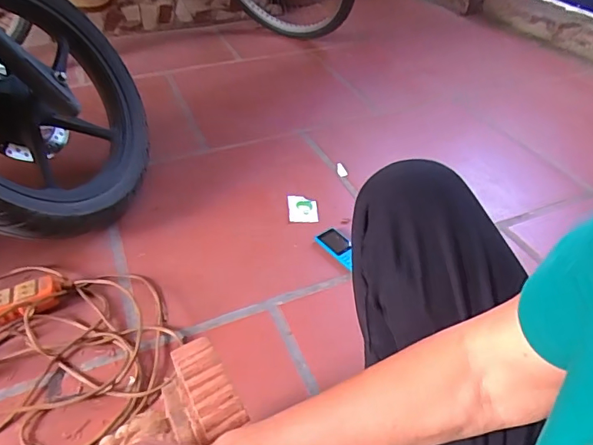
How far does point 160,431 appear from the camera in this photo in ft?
1.500

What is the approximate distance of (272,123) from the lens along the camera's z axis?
1298 millimetres

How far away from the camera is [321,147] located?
1246 mm

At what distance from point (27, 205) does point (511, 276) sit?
72.3 centimetres

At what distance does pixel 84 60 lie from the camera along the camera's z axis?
3.261ft

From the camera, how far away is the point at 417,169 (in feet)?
1.455

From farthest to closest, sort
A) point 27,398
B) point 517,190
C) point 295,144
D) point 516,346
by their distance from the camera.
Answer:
point 295,144 > point 517,190 > point 27,398 > point 516,346

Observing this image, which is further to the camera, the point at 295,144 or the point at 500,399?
the point at 295,144

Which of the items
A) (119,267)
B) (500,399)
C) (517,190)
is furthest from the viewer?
(517,190)

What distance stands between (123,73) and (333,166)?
1.712 ft

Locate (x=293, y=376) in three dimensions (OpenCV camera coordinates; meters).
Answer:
(-0.004, 0.232, 0.712)

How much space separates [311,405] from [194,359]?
0.165 metres

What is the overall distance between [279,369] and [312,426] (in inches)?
14.42

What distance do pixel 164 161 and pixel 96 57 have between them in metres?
0.258

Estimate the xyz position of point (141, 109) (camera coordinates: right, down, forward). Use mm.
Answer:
(-349, -254, 1050)

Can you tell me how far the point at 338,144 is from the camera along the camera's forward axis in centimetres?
126.0

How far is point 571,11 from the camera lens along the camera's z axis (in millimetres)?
1904

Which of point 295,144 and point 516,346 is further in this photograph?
point 295,144

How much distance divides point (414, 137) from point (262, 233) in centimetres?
62.0

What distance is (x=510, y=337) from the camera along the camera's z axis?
0.307 meters

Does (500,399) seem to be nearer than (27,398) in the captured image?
Yes

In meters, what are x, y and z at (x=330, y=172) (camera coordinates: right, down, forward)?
(0.082, -0.119, 1.120)

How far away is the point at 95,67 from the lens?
0.997m
